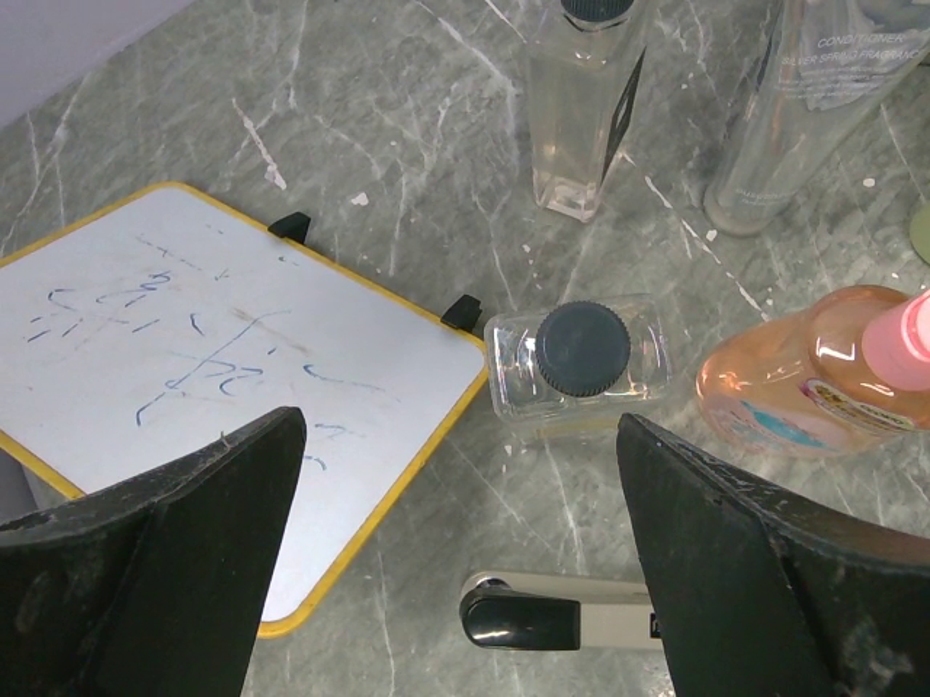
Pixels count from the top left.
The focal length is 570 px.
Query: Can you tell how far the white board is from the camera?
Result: approximately 342 mm
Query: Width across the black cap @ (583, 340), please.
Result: approximately 35 mm
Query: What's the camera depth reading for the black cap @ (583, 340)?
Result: approximately 210 mm
